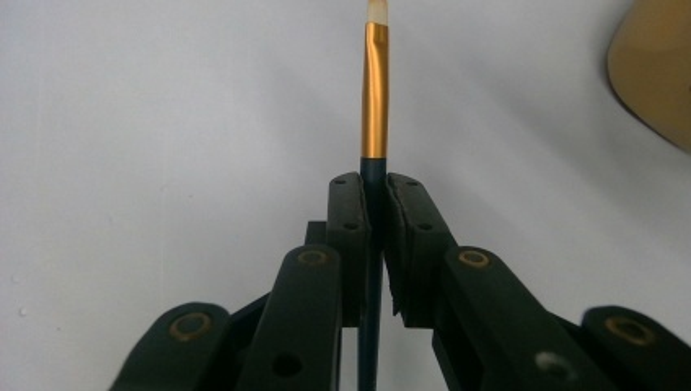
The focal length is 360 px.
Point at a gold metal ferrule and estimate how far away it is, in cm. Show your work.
Position in the image: (375, 82)
Edge pixels: (375, 23), (375, 157)
Apparent size = 157 - 23 = 134 px
Real size ≈ 3.1 cm
Distance from the camera = focal length · real size / apparent size = 360 · 3.1 / 134 = 8.3 cm
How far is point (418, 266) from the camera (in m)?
0.075
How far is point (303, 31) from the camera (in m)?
0.149
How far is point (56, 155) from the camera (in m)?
0.153
